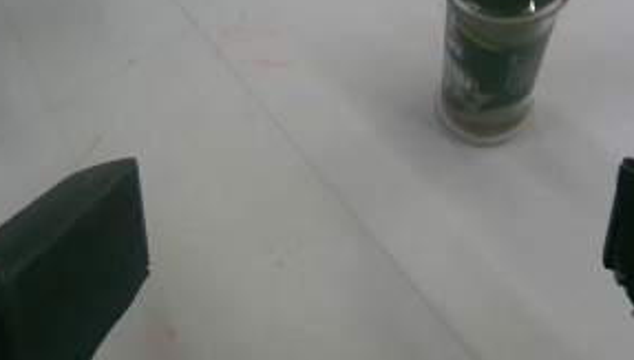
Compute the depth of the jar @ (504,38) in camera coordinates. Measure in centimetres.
~15.2 cm.

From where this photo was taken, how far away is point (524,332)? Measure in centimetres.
~16.8 cm.

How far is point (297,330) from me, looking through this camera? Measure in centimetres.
~18.4 cm.

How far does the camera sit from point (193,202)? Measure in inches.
~8.6 in.

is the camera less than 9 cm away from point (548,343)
No.

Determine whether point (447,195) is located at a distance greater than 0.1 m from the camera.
Yes.

